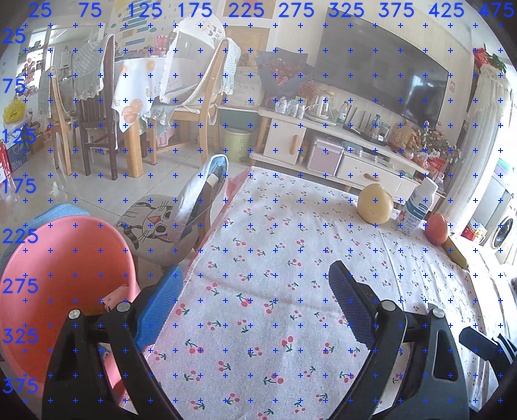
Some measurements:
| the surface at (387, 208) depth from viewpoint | 324mm |
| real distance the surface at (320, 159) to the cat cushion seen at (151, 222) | 1133mm |
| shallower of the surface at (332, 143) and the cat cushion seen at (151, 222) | the cat cushion seen at (151, 222) |
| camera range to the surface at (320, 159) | 1277mm |
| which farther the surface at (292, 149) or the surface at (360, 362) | the surface at (292, 149) |
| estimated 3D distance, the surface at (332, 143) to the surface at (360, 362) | 1314mm |
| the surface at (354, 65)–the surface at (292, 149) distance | 873mm |
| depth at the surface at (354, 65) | 1053mm |
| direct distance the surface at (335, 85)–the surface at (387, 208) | 1341mm |
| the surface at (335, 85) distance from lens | 1198mm |
